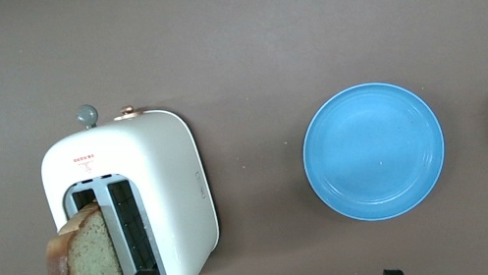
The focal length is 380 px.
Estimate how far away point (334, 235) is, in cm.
58.3
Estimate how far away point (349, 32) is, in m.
0.54
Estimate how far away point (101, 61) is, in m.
0.55
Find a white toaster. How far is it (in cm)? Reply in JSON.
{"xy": [136, 164], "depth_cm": 40.8}
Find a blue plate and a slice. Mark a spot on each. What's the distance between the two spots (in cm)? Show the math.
Blue plate: at (374, 138), depth ≈ 55.2 cm
Slice: at (83, 266), depth ≈ 37.4 cm
Difference in the image plane ≈ 34.7 cm
Depth difference = 55.2 - 37.4 = 17.8 cm
Total distance = √(difference in the image plane² + depth difference²) = √(34.7² + 17.8²) = 39.0 cm
